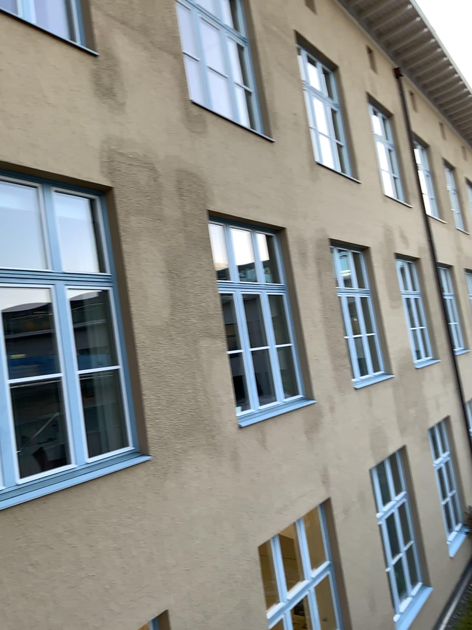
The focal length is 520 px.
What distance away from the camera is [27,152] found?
13.6ft

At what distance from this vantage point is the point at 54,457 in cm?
404

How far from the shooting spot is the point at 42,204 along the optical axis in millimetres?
4340

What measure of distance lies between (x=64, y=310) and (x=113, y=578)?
2158mm

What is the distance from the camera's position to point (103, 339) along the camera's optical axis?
4.72 metres

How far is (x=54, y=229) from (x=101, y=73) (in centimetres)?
161

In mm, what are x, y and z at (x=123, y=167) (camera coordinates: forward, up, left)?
(4914, 1321, 1052)

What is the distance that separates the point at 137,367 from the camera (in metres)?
4.78

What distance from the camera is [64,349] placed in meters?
4.25

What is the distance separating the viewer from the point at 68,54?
183 inches

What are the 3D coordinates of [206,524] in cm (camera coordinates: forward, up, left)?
(496, -204, 27)

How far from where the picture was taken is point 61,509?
3.86 metres

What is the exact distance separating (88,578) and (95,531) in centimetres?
32

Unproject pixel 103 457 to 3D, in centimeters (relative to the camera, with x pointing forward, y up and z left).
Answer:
(438, -125, 110)

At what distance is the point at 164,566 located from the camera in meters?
4.52
